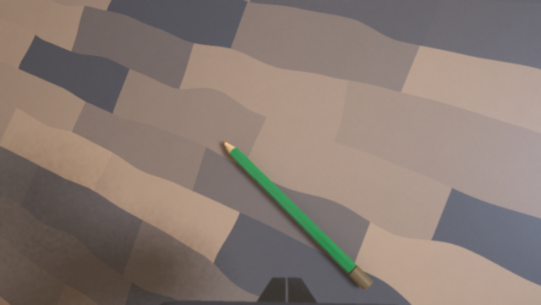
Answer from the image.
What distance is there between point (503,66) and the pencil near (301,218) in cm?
16.6 centimetres

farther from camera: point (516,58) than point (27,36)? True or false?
false

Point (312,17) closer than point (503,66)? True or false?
false

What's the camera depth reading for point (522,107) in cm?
20.7 centimetres

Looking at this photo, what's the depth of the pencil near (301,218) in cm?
23.3 centimetres

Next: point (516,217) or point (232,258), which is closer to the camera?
point (516,217)

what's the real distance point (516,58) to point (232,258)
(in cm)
24.0 centimetres

